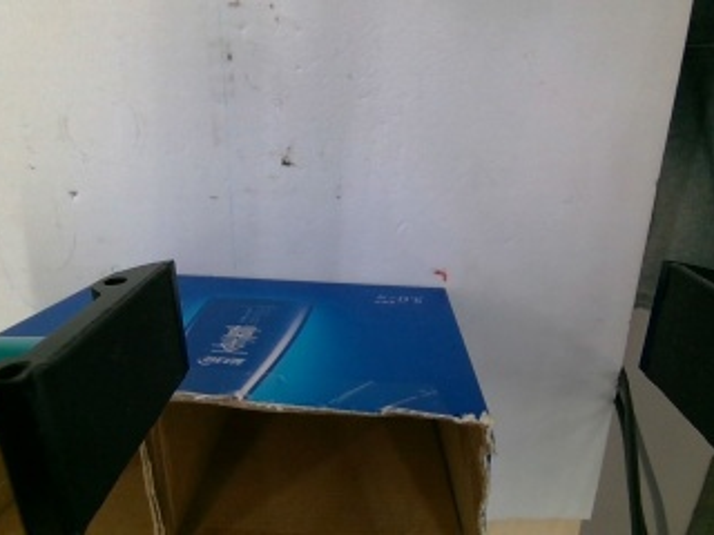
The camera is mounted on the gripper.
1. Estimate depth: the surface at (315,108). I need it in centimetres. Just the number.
32
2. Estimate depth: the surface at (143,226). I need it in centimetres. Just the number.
35
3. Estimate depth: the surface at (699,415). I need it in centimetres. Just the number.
8
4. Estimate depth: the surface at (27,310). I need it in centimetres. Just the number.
37
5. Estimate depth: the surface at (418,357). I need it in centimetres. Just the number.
25
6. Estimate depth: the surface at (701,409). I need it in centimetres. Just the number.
8
